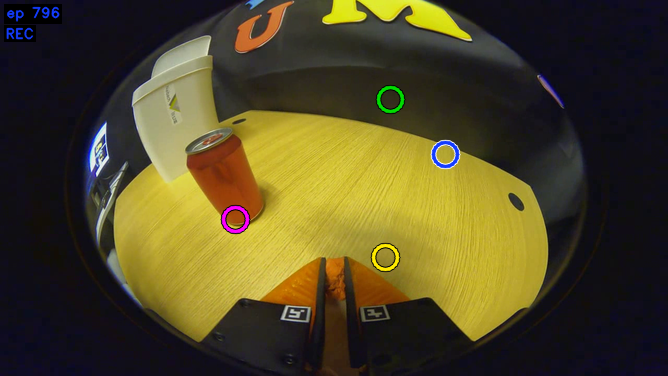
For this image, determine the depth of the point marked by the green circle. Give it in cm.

33 cm

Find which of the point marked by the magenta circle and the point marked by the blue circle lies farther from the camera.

the point marked by the blue circle

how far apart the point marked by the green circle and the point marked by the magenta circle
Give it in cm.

41 cm

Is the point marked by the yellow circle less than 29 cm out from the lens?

yes

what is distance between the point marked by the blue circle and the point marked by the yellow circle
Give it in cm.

31 cm

